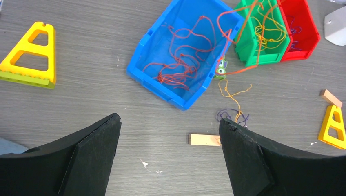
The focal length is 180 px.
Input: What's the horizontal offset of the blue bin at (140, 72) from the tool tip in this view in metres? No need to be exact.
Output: 0.06 left
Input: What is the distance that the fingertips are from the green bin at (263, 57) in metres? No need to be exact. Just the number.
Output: 0.43
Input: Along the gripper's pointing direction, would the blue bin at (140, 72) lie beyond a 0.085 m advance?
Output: yes
